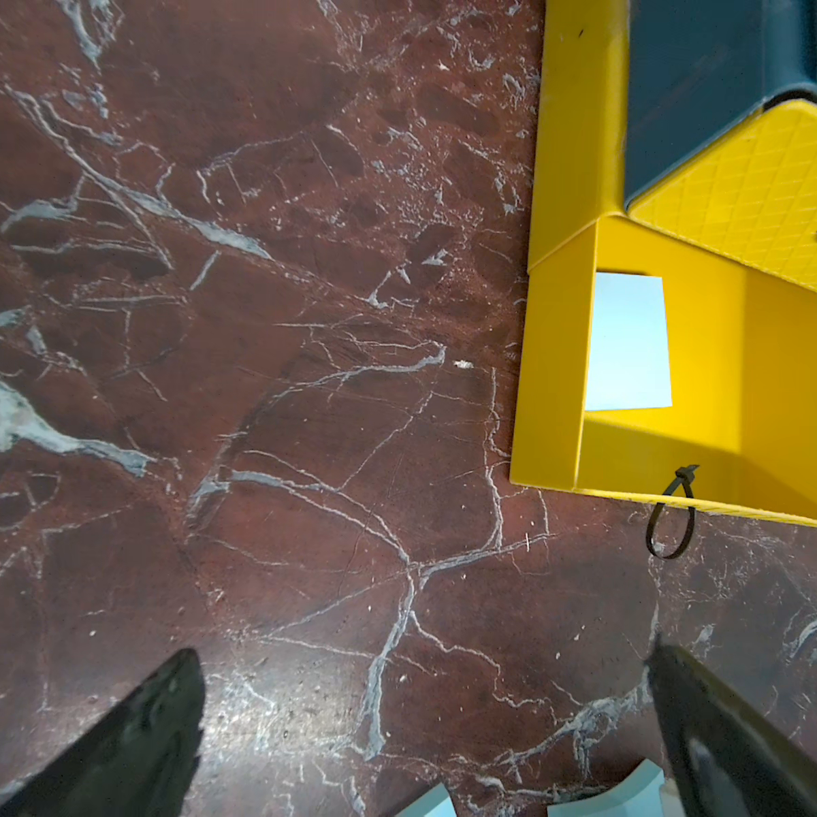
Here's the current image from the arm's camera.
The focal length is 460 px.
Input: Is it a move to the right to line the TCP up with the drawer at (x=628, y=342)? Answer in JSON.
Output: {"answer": true}
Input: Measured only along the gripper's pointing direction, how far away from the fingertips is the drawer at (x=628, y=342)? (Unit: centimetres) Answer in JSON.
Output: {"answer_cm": 20.2}
